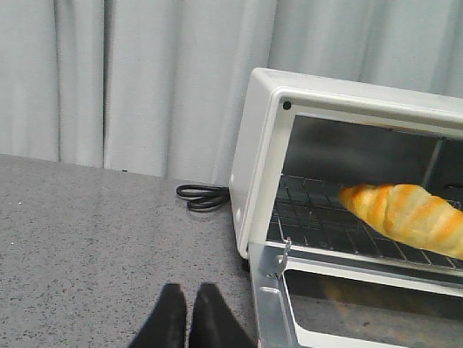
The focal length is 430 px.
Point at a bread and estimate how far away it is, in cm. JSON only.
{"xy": [410, 216], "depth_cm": 41.2}
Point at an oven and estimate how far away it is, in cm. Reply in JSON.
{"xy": [362, 308], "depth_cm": 44.2}
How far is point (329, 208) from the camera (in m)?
0.617
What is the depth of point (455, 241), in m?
0.401
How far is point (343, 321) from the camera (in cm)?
41.7
